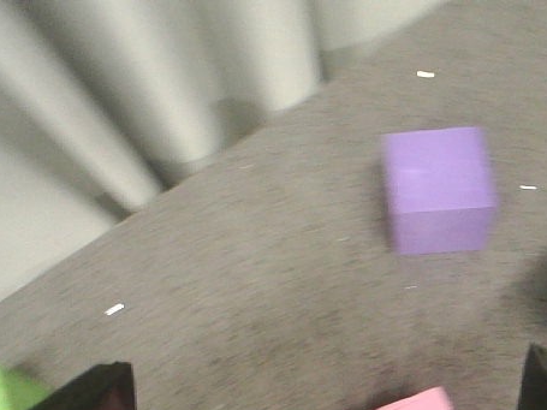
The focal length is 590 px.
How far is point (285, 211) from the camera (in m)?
0.429
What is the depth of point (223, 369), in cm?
38.2
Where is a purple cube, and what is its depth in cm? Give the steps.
Location: (441, 197)
Edge pixels: (435, 130), (445, 250)
Apparent span = √((445 - 435)² + (250 - 130)²) = 120 px
True span ≈ 7.8 cm
Distance = focal length · true span / apparent span = 590 · 7.8 / 120 = 38.4 cm
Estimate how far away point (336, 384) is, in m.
0.372
